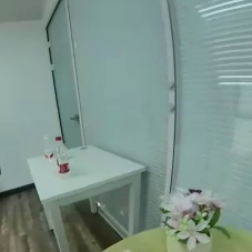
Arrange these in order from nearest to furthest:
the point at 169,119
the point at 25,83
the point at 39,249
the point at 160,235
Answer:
the point at 160,235, the point at 169,119, the point at 39,249, the point at 25,83

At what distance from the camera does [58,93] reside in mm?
2287

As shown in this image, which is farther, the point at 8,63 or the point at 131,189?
the point at 8,63

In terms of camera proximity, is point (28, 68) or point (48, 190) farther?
point (28, 68)

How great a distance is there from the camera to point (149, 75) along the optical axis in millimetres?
890

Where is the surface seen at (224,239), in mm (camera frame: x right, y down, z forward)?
(333, 322, 430)

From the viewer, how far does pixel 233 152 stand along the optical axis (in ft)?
1.948

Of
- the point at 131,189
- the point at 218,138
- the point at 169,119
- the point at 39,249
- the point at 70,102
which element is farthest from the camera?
the point at 70,102

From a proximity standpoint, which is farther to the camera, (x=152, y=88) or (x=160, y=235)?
(x=152, y=88)

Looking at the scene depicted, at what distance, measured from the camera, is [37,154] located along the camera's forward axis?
7.606ft

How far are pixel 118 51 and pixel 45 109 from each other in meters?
1.719

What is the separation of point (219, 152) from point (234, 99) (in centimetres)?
20.3

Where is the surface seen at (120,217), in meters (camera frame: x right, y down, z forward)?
(-0.024, 0.771, 1.308)

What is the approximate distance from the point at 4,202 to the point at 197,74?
8.688 feet

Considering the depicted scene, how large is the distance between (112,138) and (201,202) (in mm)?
924

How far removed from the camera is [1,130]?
2.024 metres

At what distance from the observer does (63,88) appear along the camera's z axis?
203.8 centimetres

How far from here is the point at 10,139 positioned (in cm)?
209.5

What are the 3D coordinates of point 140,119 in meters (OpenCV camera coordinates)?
(0.081, -0.038, 0.988)

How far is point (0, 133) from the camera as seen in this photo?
2.015 m

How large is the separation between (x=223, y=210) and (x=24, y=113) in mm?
2495

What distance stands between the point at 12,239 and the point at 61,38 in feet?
7.454

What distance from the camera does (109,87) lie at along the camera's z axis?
120.3cm
